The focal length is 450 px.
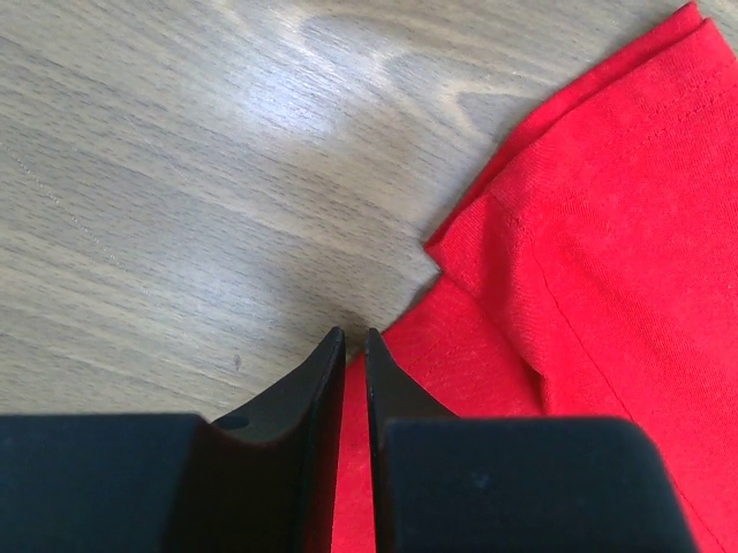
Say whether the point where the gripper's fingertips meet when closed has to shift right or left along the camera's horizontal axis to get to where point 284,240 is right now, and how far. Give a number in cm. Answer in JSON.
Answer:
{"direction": "left", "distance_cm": 2.1}

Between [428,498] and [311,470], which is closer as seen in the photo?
[428,498]

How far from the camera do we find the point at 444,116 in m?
0.136

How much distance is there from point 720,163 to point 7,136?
0.713 ft

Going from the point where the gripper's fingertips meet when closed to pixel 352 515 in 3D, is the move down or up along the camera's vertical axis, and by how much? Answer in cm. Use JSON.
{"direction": "down", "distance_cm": 7.0}

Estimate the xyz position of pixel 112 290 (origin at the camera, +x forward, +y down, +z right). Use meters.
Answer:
(0.144, 0.003, -0.084)

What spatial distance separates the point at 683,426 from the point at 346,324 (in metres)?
0.133

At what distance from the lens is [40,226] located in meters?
0.138

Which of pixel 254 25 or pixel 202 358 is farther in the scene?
pixel 202 358

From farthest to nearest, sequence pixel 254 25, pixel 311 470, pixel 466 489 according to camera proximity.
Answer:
pixel 254 25, pixel 311 470, pixel 466 489

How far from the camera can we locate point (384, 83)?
0.435 ft

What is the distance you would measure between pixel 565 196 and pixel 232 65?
107 mm

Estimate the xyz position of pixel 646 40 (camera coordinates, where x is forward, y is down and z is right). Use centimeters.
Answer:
(13.2, -7.1, 8.1)

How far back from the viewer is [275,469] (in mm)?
54

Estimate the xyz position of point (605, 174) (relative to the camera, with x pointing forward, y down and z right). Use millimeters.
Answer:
(139, -33, 73)

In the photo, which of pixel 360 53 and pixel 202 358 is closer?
pixel 360 53

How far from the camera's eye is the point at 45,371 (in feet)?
0.493

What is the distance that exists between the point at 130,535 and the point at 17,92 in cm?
14.9

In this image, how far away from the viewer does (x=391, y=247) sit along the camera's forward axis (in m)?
0.146

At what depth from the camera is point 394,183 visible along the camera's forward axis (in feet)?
0.461

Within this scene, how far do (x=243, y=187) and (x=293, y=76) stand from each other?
3.6 cm

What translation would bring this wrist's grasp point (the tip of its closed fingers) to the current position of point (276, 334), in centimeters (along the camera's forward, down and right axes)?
(0.2, -0.1, -2.6)

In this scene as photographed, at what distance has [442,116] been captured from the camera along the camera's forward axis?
0.446 ft

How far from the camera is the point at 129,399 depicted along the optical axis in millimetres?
155

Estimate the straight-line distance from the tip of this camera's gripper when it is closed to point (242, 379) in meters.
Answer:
0.041

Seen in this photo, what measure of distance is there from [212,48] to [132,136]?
0.035 m

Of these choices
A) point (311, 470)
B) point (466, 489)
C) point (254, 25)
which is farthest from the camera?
point (254, 25)
